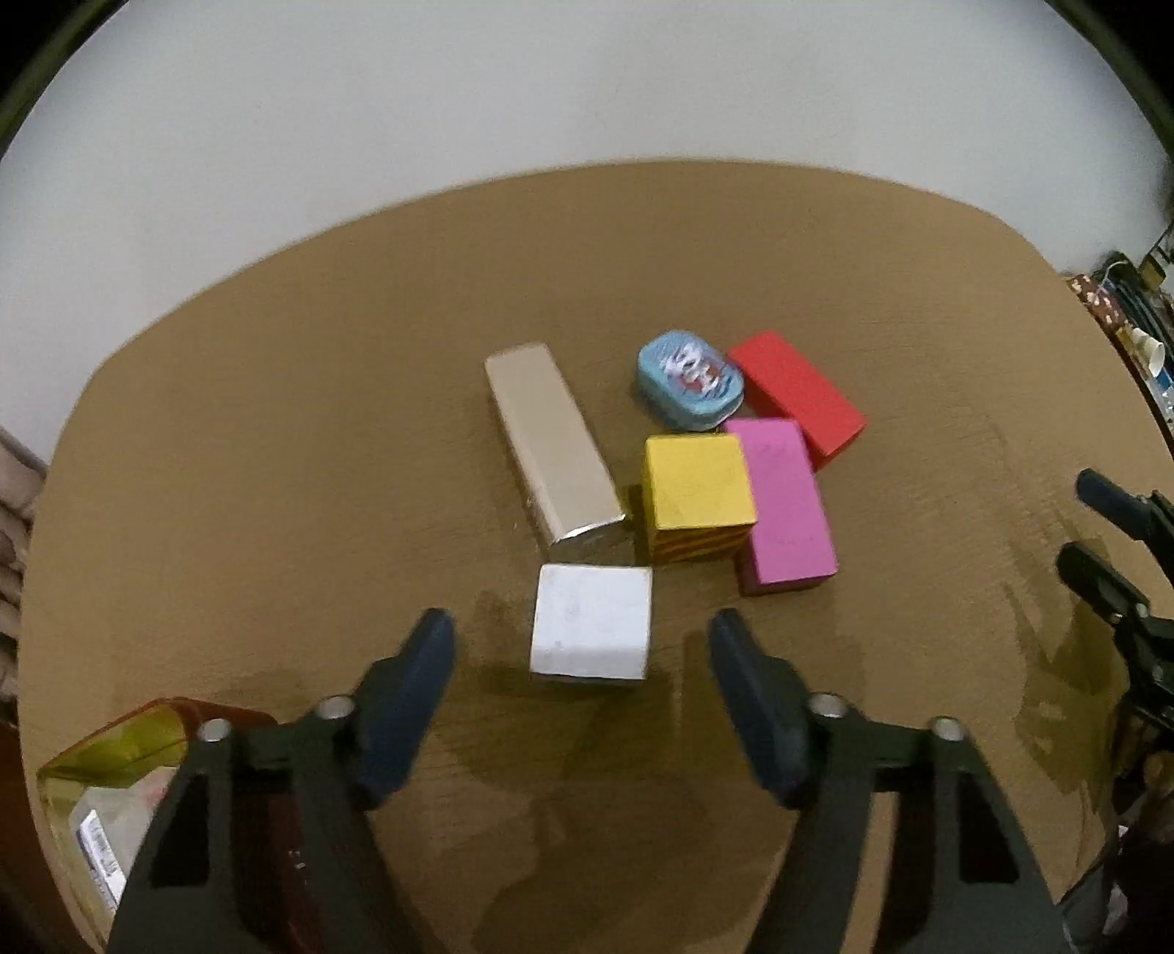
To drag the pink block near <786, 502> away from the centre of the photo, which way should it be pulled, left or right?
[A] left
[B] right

B

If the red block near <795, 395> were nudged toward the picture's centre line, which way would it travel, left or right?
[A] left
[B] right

A

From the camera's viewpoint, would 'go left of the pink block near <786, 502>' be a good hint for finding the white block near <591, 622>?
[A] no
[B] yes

B

